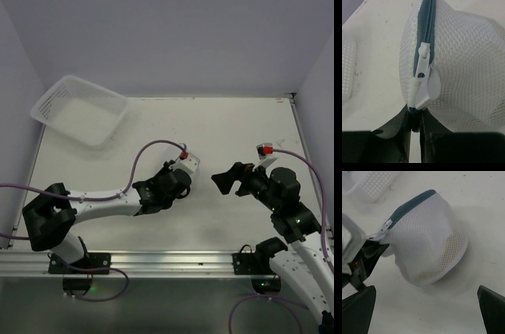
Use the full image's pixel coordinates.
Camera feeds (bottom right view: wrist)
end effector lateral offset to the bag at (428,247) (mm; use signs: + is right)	7
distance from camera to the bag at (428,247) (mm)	294
